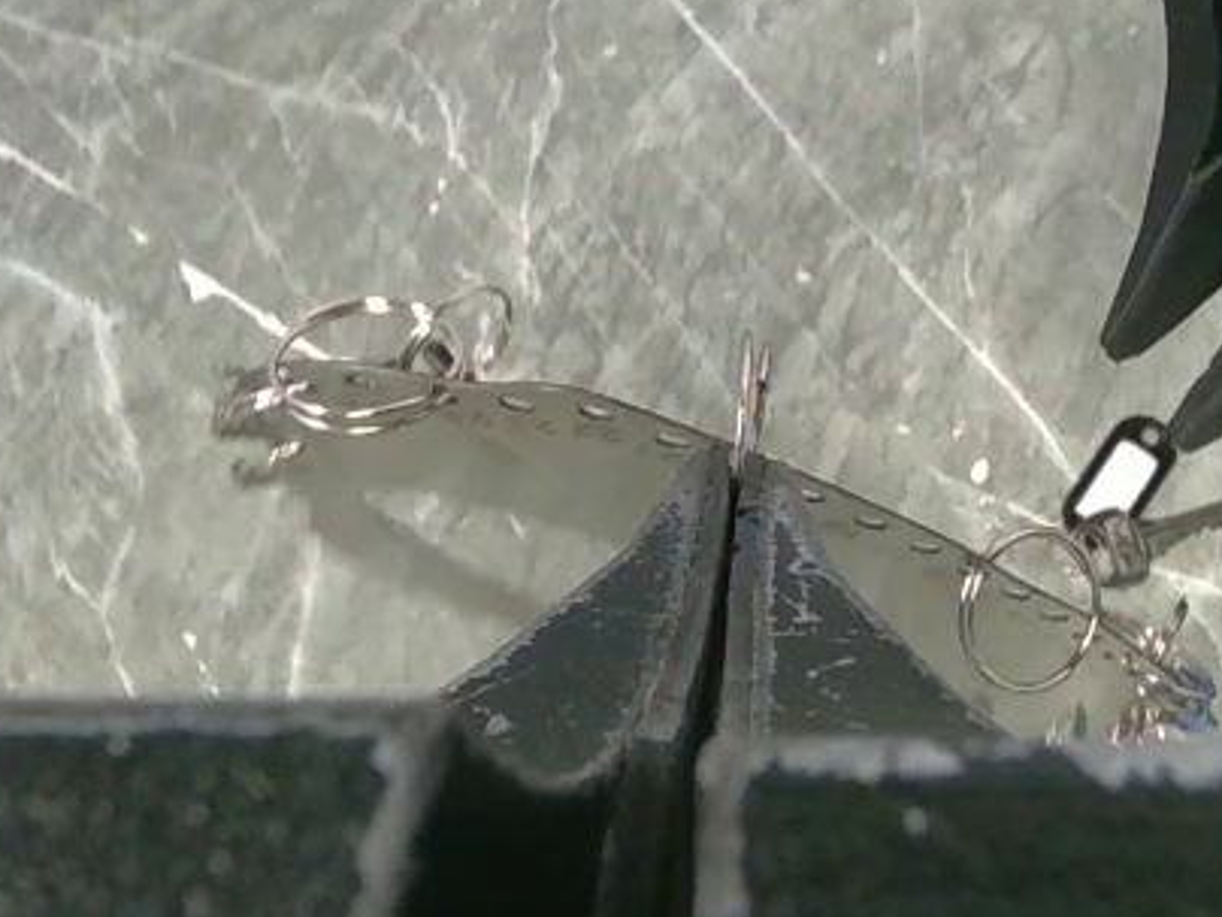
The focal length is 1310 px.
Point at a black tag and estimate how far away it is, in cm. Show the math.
Position in the image: (1135, 458)
Edge pixels: (1097, 515), (1158, 424)
Size in pixels = √((1158 - 1097)² + (515 - 424)²) = 110 px
Actual size ≈ 3.7 cm
Distance from the camera = focal length · actual size / size in pixels = 1310 · 3.7 / 110 = 44.1 cm
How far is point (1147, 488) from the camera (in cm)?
41.4
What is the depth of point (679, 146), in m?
0.49
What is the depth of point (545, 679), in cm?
8.4
